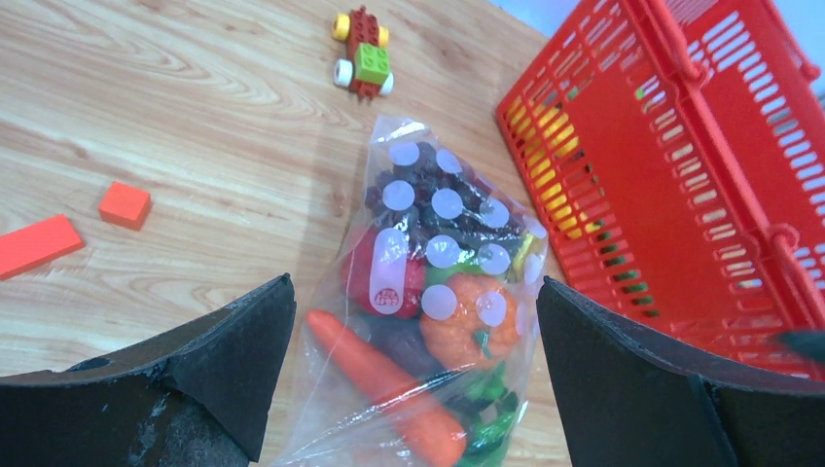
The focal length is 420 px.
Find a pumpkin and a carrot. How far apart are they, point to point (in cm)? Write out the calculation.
Pumpkin: at (471, 344), depth ≈ 31.2 cm
Carrot: at (431, 432), depth ≈ 33.8 cm
Offset across the image ≈ 8.3 cm
Depth offset = 33.8 - 31.2 = 2.6 cm
Straight-line distance = √(offset across the image² + depth offset²) = √(8.3² + 2.6²) = 8.7 cm
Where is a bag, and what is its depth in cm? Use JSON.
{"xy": [419, 326], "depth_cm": 31.9}
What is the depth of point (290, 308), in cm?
14.6
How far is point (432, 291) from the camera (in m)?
0.312
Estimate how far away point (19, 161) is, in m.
0.305
